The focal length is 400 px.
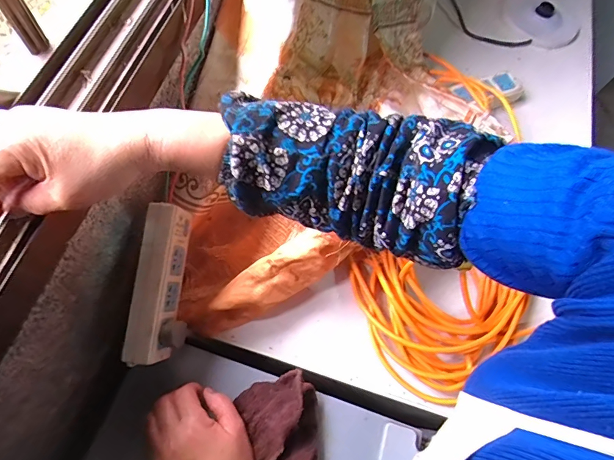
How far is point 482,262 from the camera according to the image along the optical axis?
0.289 metres

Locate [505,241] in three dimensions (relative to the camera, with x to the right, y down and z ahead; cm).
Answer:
(13.0, 0.7, 26.0)

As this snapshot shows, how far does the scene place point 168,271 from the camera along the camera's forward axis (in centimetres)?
45.5

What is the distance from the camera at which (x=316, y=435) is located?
460mm

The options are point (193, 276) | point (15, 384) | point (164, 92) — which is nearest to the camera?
point (15, 384)

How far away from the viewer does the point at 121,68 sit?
39.4 cm

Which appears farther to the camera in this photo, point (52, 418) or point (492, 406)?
point (52, 418)

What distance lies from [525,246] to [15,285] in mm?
518

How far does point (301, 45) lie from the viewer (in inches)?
24.21

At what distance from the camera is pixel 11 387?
345 mm

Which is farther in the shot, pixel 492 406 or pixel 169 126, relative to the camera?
pixel 169 126

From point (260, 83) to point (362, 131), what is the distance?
0.222 metres

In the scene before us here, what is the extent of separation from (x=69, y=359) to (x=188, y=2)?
1.336 ft

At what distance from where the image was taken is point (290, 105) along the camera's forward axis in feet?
1.071

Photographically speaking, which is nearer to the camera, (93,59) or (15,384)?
(15,384)

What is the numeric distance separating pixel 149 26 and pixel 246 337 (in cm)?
37.9

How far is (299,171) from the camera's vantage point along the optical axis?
31.4 cm

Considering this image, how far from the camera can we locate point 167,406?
0.417 metres

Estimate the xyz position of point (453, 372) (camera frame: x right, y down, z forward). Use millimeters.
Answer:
(185, 179, 500)

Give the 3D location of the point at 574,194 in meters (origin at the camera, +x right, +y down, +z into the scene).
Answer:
(0.152, -0.020, 0.226)

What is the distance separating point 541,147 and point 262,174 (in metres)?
0.197

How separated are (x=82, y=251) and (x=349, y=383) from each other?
0.344 meters

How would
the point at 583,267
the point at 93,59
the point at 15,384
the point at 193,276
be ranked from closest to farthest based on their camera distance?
the point at 583,267
the point at 15,384
the point at 93,59
the point at 193,276
